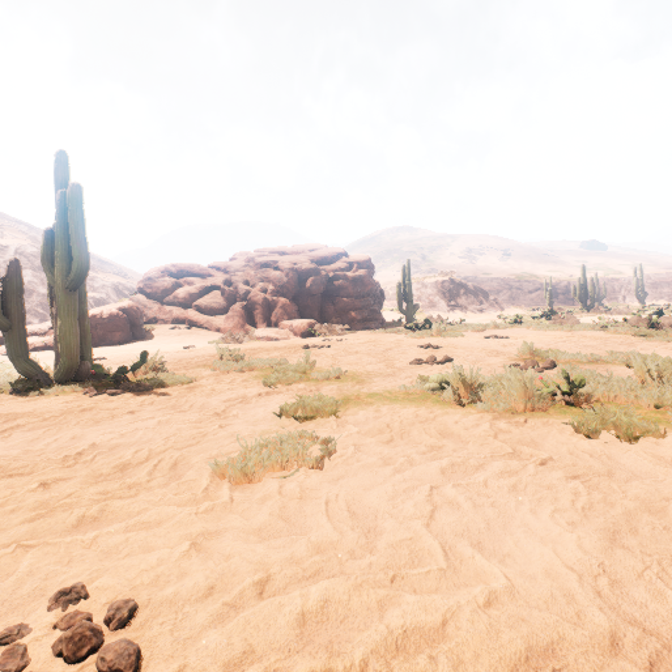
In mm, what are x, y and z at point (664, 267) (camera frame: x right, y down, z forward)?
(51772, -10921, 64782)

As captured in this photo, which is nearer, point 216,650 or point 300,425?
point 216,650

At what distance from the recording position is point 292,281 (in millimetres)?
17725

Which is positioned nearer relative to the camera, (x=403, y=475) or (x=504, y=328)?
(x=403, y=475)

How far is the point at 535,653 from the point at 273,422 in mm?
2930

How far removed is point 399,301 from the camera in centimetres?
2185

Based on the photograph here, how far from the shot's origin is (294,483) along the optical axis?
8.08 ft

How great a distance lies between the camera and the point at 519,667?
1221mm

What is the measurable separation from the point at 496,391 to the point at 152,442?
10.3ft

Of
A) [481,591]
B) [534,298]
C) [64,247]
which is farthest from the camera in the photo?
[534,298]

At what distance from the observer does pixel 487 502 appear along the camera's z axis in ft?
7.17

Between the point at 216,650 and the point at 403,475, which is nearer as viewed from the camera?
the point at 216,650

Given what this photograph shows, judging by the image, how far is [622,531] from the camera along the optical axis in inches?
74.4

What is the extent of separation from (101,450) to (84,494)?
915mm

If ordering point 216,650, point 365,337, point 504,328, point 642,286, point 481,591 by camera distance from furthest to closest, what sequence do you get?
point 642,286 > point 504,328 > point 365,337 > point 481,591 > point 216,650

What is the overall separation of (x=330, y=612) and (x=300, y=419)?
247cm

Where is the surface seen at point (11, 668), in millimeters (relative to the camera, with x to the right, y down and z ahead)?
(-919, 936, 1270)

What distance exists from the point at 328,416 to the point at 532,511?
7.19ft

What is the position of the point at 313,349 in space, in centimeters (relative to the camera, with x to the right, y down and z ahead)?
(-55, 31, 1030)

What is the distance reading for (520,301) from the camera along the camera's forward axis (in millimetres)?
55097

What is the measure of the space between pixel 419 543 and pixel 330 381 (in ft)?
14.1

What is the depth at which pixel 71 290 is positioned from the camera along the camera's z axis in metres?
6.41

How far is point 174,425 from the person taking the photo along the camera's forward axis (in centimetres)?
391
